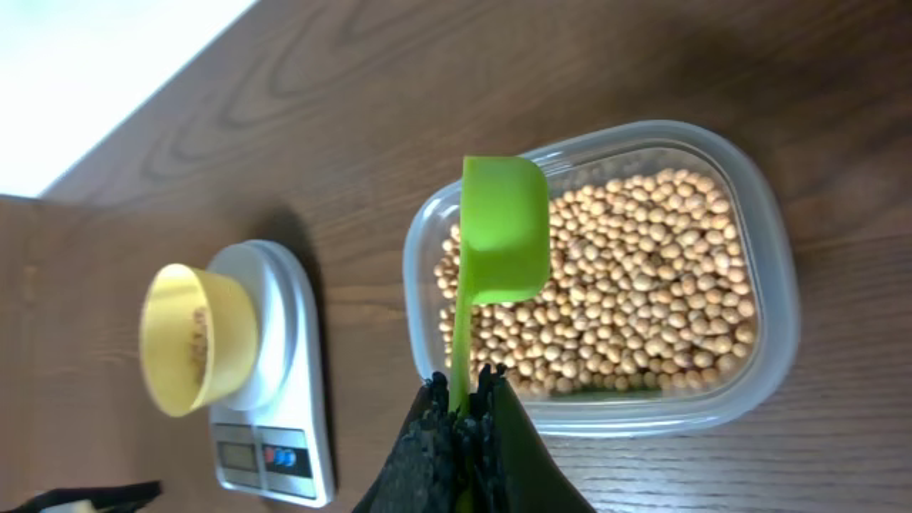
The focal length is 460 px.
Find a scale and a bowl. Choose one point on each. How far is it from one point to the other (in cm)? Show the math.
Scale: at (267, 421), depth ≈ 38.6 cm
Bowl: at (214, 314), depth ≈ 33.3 cm
Offset in the image plane ≈ 9.8 cm
Depth offset = 38.6 − 33.3 = 5.3 cm
Total distance = √(offset in the image plane² + depth offset²) = √(9.8² + 5.3²) = 11.1 cm
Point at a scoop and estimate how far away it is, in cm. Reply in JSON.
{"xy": [505, 261], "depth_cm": 11.4}
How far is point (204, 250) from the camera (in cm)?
50.9
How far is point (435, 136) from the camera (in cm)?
32.8
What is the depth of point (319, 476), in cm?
35.2
